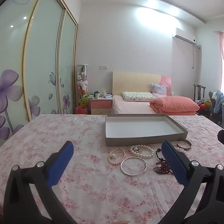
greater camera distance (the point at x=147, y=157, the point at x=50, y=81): the point at x=50, y=81
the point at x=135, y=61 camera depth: 2.25 m
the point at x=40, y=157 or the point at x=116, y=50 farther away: the point at x=116, y=50
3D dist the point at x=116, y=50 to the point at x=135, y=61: 0.52 m
